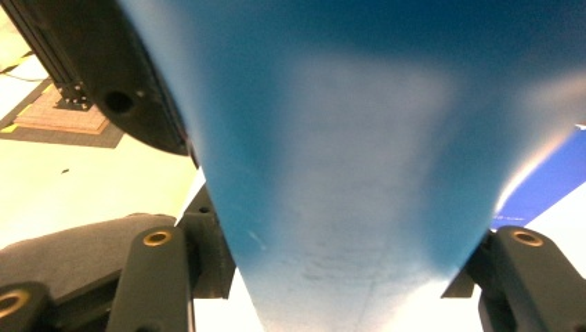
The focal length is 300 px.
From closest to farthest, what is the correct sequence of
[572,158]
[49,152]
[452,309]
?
1. [572,158]
2. [452,309]
3. [49,152]

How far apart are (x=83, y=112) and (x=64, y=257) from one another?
1.257 meters

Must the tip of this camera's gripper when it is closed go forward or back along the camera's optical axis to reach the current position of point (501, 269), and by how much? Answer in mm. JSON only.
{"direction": "back", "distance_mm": 46}

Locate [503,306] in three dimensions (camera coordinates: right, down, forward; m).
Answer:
(0.046, 0.031, 0.065)

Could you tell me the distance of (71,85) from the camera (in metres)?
1.351

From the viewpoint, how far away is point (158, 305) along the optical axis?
2.10 inches

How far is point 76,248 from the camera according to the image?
1.250 ft

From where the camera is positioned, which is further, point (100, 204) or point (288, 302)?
point (100, 204)

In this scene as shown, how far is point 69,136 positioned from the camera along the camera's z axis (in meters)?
1.296

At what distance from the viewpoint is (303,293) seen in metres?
0.072

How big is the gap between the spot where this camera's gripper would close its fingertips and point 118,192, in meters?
1.206

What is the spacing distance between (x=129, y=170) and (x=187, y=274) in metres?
1.287

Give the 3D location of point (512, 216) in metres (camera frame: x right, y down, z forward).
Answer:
(0.227, 0.051, 0.306)

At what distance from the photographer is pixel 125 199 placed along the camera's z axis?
1.102 metres

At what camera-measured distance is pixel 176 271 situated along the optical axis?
0.201ft

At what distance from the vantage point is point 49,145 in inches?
49.35

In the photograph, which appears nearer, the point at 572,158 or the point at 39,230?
the point at 572,158

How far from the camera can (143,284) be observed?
0.058 meters

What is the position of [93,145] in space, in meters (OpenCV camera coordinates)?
(-0.840, -0.088, 1.262)

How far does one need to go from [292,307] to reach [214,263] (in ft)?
0.079

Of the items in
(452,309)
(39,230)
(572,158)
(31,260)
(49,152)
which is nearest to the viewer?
(572,158)

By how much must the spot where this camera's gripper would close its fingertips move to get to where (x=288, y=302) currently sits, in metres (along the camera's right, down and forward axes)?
(-0.010, 0.027, -0.034)

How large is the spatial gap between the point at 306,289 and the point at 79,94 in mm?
1681

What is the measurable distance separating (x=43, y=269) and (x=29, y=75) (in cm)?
170.2

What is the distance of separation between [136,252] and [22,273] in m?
0.406

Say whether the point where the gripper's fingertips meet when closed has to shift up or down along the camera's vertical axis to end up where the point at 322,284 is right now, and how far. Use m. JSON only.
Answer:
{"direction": "down", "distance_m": 0.018}

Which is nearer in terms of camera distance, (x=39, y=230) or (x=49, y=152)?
(x=39, y=230)
